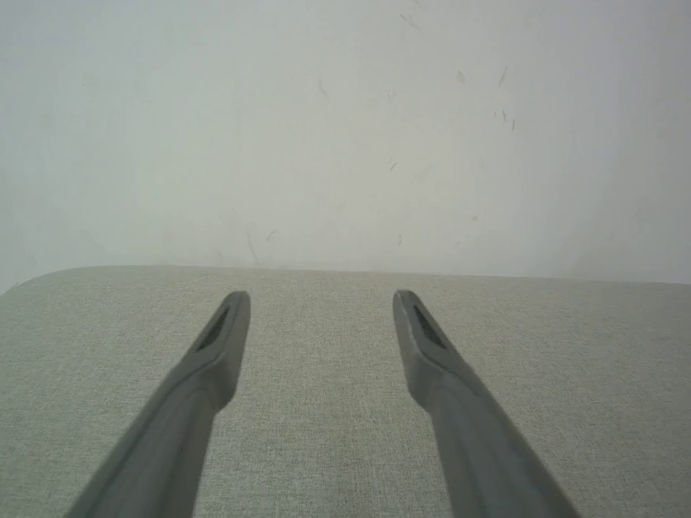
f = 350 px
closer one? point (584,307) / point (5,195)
point (584,307)
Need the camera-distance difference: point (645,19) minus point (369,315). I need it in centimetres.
10.8
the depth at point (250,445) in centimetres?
22.6
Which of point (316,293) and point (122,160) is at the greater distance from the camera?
point (122,160)
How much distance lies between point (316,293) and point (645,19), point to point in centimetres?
59.3
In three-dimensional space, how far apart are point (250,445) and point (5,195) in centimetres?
64.3
